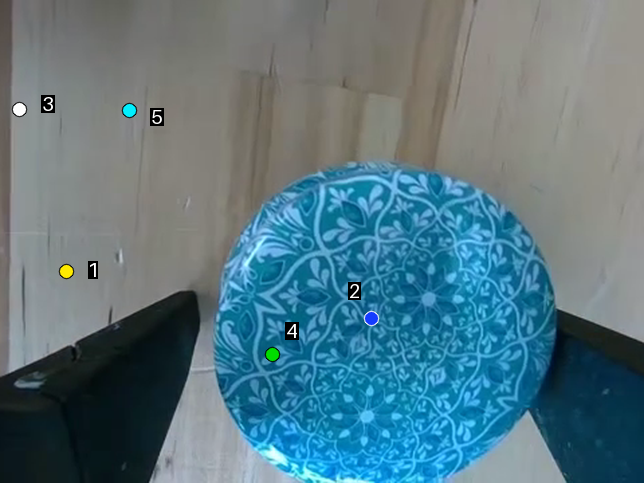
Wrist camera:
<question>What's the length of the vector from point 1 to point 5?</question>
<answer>0.040 m</answer>
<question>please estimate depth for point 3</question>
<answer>0.090 m</answer>
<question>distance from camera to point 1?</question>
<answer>0.097 m</answer>
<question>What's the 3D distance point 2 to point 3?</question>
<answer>0.085 m</answer>
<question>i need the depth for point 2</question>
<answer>0.078 m</answer>
